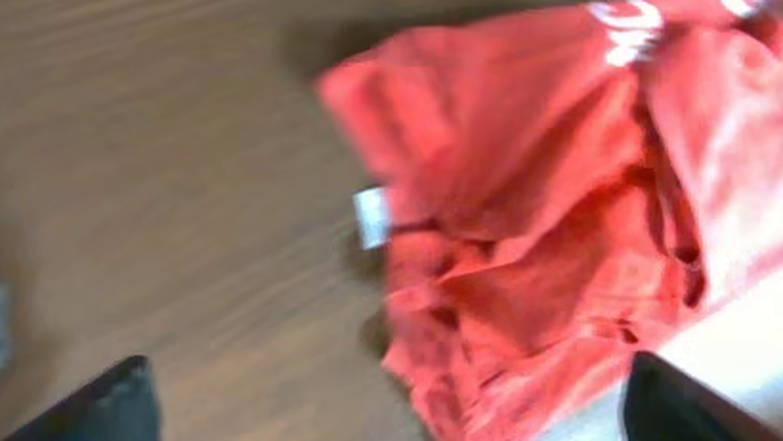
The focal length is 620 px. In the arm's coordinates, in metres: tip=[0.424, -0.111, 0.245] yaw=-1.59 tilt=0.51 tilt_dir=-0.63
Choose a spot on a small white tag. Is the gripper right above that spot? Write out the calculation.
Small white tag: at (369, 197)
Spot straight below the gripper: (248, 207)
Offset right in the image ≈ 0.068 m
Offset up in the image ≈ 0.005 m
Image right, in the arm's axes = (cos(yaw), sin(yaw)) = (cos(-1.59), sin(-1.59)) = (-0.019, -1.000)
Image up, in the arm's axes = (-sin(yaw), cos(yaw)) = (1.000, -0.019)
Move = offset right × image right + offset up × image up = 0.068 × (-0.019, -1.000) + 0.005 × (1.000, -0.019) = (0.004, -0.068) m
New position = tip + move = (0.424, -0.111) + (0.004, -0.068) = (0.428, -0.179) m
Length of the move = √(0.004² + (-0.068)²) = 0.068 m
Lined up (within 0.02 m)? 0.068 ≥ 0.02, so no
